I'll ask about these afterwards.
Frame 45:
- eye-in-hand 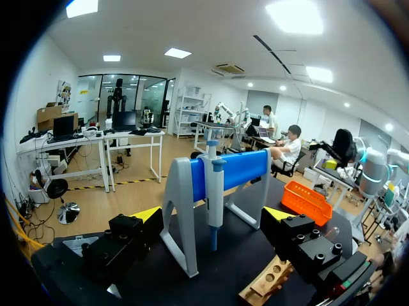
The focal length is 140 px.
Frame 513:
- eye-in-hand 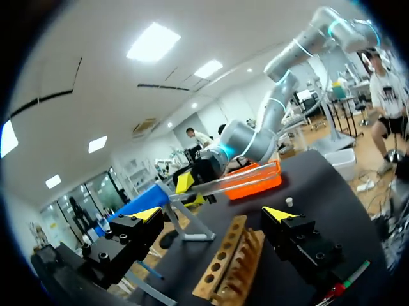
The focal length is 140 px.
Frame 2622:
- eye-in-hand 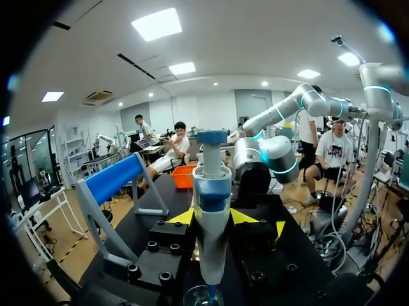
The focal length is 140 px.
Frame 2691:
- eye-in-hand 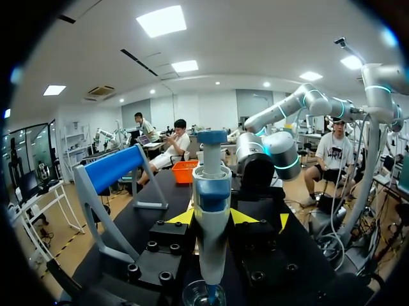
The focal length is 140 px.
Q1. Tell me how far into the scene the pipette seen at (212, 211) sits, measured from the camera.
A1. Somewhere near 0.3 ft.

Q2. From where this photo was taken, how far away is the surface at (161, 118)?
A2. Somewhere near 17.7 ft.

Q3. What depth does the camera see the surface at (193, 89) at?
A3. It's about 15.8 ft away.

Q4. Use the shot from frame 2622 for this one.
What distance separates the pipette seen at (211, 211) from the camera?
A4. I'd estimate 0.3 ft.

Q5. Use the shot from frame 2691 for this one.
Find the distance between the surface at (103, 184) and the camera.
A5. 0.8 ft.

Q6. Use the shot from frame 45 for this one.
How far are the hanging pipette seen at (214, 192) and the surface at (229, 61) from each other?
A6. I'd say 12.9 ft.

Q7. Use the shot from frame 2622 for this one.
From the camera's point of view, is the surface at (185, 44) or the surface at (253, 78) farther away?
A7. It's the surface at (253, 78).

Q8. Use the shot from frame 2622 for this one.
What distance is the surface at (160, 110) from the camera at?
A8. Approximately 17.4 ft.

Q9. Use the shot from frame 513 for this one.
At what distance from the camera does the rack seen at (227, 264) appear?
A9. It's 0.7 ft away.

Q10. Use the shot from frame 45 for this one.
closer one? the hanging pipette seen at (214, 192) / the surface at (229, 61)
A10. The nearer one is the hanging pipette seen at (214, 192).

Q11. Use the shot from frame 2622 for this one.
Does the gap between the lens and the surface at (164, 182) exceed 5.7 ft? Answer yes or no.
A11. No

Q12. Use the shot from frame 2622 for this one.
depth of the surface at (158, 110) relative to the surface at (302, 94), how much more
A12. My estimate is 15.7 ft.

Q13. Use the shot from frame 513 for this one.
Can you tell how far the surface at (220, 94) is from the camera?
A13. Its depth is about 16.7 ft.

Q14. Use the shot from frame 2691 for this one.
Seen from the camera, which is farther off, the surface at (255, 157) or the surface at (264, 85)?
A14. The more distant is the surface at (264, 85).

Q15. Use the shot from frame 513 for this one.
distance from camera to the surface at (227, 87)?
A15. The surface at (227, 87) sits about 15.0 ft away.

